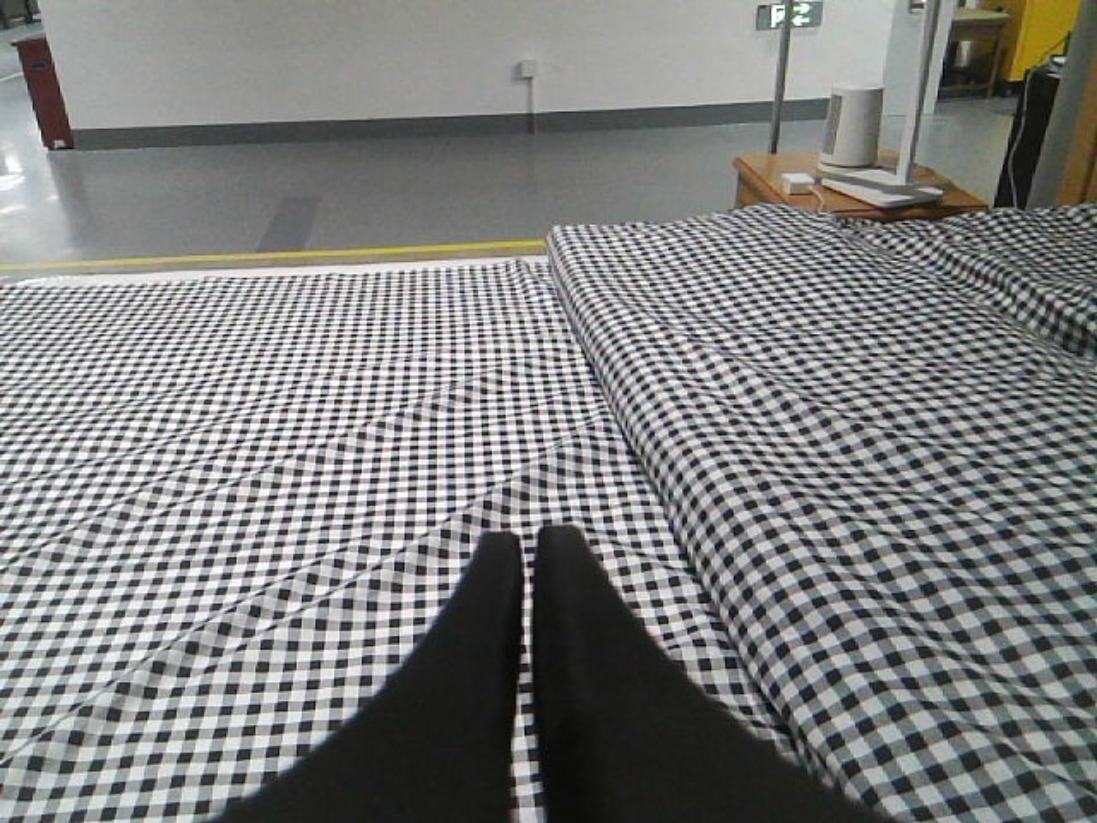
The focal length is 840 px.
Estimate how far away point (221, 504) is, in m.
0.88
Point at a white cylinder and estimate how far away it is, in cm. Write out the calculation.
Pixel: (851, 141)
Edges: (847, 167), (855, 84)
Size in the image = sqrt((855 - 847)^2 + (167 - 84)^2) = 83 px
Real size ≈ 17.9 cm
Depth = focal length * real size / size in the image = 840 * 17.9 / 83 = 181.2 cm
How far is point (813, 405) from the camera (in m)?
0.86
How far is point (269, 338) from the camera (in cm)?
125.2
